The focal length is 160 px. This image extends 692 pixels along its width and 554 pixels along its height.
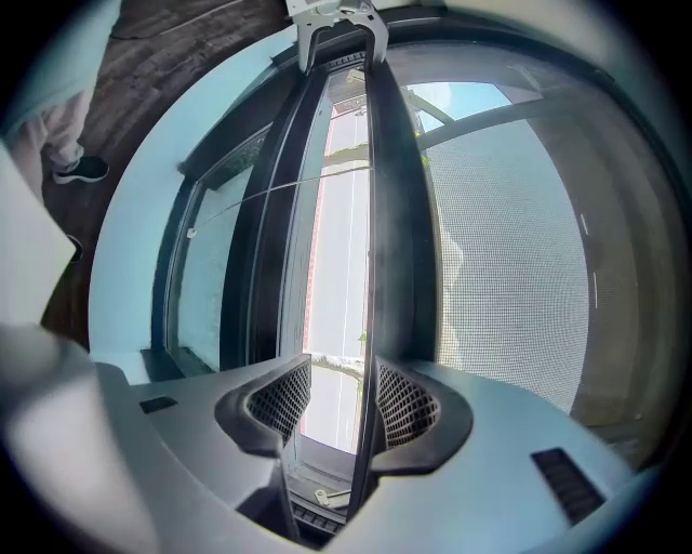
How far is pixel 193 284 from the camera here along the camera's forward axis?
0.53 metres

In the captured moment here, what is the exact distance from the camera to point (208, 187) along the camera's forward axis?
671mm

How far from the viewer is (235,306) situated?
5.94 inches

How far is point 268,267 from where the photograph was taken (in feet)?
0.50

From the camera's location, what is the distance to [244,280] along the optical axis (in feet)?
0.49

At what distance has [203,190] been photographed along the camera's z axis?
66.4cm

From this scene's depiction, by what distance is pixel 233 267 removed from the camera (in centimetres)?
16.1
